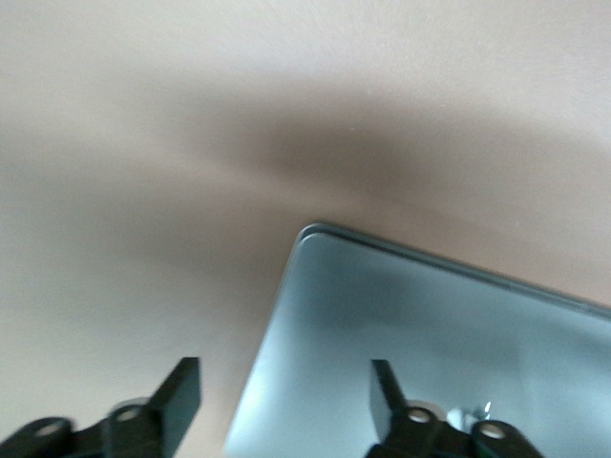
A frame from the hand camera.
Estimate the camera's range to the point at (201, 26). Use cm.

16.1 centimetres

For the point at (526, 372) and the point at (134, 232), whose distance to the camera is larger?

The point at (526, 372)

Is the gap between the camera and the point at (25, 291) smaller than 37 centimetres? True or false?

True

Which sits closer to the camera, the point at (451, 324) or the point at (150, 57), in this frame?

The point at (150, 57)

